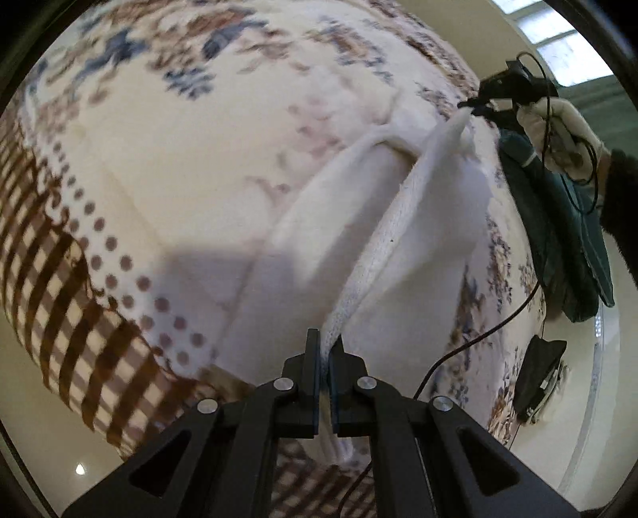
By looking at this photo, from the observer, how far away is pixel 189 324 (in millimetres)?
152

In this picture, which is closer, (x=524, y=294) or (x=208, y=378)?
(x=208, y=378)

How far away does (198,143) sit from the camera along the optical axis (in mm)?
168

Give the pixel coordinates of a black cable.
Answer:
(491,331)

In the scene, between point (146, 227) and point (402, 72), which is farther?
point (402, 72)

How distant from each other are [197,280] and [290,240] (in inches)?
3.08

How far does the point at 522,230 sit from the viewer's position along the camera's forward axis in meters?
0.600

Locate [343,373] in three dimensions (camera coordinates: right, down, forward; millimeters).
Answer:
(9, 37, 82)

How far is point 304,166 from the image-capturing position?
0.218 m

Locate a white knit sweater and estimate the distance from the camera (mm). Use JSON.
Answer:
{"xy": [431, 222], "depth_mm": 278}

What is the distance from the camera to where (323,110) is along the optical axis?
244mm

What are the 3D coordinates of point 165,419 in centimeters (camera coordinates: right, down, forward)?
(-11.4, 11.0, 12.7)

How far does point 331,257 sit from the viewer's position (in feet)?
0.678

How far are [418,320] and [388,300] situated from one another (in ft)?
0.176

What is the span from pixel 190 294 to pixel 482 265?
456 mm

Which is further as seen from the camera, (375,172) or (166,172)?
(375,172)

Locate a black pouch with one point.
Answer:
[538,370]

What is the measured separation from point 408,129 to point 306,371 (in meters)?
0.372

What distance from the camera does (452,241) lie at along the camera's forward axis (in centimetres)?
29.7

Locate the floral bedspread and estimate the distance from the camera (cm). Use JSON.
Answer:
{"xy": [167, 132], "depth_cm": 15.3}

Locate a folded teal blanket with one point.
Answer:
[558,222]

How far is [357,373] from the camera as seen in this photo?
0.082m
